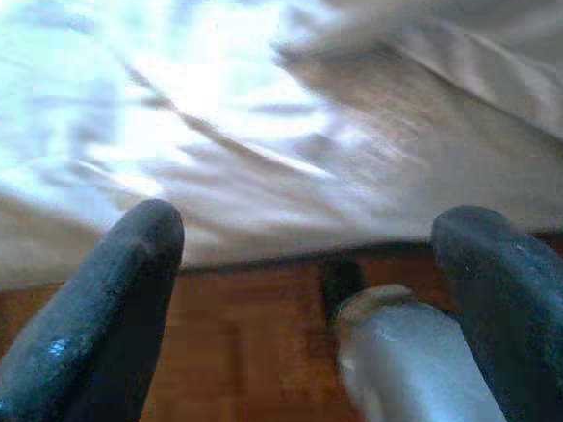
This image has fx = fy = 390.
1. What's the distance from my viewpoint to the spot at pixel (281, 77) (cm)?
20.3 centimetres.
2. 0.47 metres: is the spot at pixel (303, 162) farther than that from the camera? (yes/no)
No.
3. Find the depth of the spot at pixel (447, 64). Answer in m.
0.190 metres.
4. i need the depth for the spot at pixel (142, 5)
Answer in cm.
21.0 centimetres.
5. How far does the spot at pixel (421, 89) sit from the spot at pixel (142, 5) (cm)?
15.5 centimetres.
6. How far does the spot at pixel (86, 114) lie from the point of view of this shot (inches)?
8.2 inches.
